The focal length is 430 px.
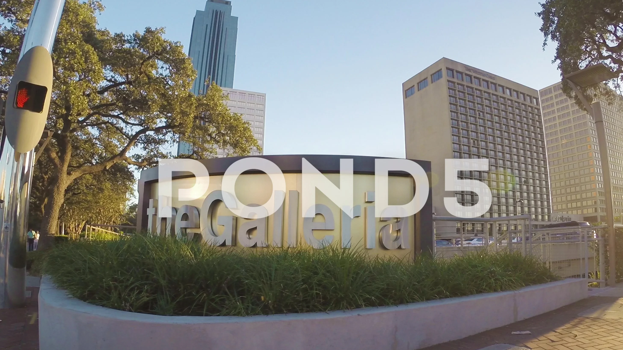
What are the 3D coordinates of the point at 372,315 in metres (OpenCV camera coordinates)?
(0.61, 1.40, 4.25)

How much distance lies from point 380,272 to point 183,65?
48.4 feet

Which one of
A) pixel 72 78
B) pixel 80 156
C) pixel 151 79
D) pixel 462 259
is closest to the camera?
pixel 462 259

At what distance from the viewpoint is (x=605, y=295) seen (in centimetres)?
781

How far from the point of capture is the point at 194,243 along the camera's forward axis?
558cm

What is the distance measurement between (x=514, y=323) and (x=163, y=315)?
4.52 meters

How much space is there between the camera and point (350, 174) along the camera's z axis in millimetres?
8960

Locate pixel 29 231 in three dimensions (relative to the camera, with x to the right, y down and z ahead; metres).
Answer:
(-16.53, 3.35, 25.83)

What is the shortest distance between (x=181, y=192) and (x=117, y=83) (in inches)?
361

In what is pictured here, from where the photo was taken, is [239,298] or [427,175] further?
[427,175]

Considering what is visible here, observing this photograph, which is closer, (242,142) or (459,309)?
(459,309)

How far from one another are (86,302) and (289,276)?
6.58 ft

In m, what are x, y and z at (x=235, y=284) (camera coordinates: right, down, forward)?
(-0.78, 1.13, 4.44)

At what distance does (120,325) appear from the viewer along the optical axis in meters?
3.65

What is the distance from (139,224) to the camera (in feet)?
37.9

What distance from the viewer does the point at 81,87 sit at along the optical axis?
14.0 m

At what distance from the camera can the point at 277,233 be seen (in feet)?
28.7

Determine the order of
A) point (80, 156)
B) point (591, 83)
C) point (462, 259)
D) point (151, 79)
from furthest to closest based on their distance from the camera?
point (80, 156)
point (151, 79)
point (591, 83)
point (462, 259)

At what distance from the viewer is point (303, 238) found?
8645mm

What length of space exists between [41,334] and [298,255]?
2.73 metres

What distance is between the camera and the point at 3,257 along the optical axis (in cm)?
657

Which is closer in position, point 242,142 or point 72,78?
point 72,78

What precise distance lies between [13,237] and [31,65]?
8.70ft
